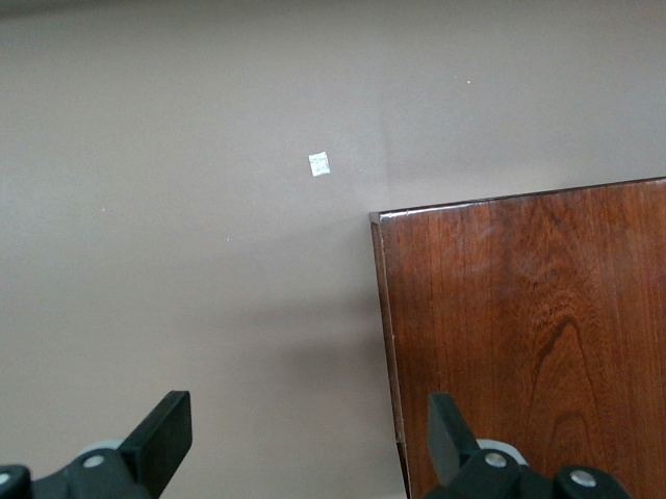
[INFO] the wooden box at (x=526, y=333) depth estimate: 36 cm.
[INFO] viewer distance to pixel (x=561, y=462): 37 cm.
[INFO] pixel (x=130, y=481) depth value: 10 cm.
